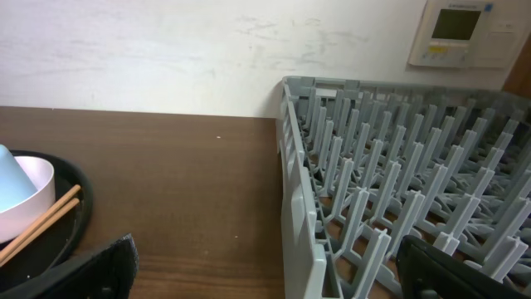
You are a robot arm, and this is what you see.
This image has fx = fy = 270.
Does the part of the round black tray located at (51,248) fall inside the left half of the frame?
yes
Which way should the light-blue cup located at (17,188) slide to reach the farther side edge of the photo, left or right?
right
